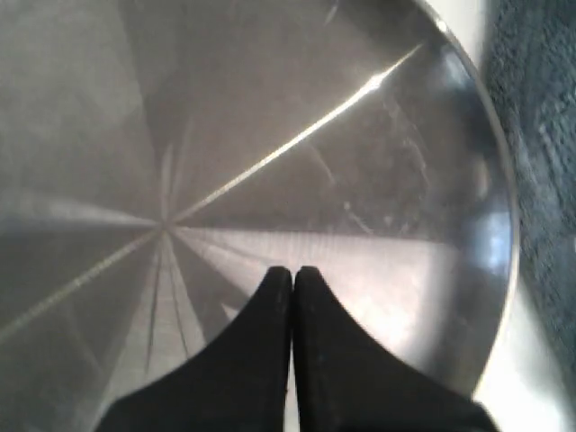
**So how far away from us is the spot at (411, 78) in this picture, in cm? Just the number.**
17.2

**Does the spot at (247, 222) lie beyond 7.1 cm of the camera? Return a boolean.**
True

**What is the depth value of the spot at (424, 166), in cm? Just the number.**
17.2

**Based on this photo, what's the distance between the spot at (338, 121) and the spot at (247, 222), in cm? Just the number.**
5.3

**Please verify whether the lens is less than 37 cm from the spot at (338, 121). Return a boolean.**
True

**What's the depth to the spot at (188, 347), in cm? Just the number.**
16.6

